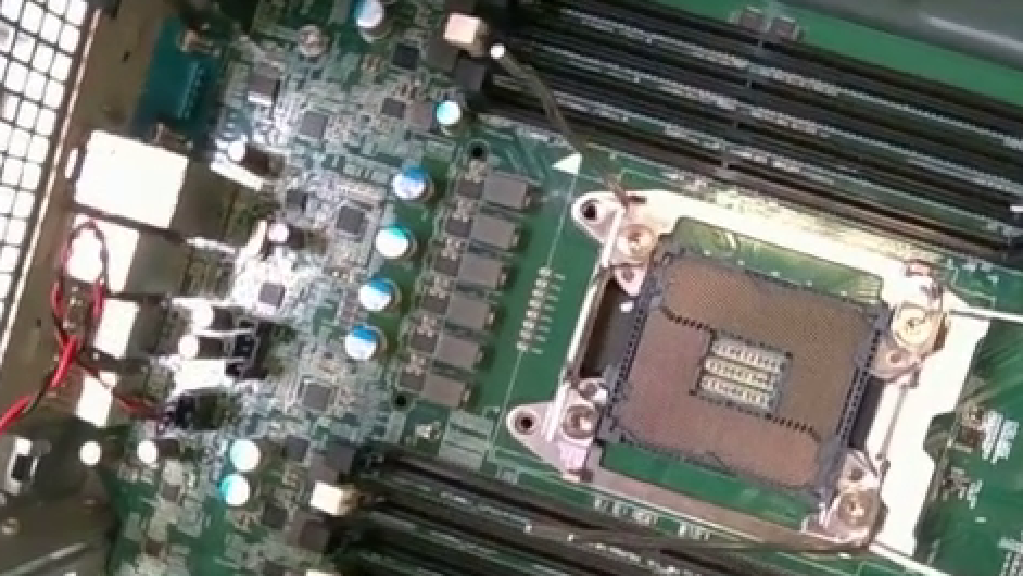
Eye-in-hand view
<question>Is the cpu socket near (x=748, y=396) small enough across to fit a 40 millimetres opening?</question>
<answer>No</answer>
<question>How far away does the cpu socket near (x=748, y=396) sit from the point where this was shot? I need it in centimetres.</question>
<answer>About 21.3 centimetres</answer>
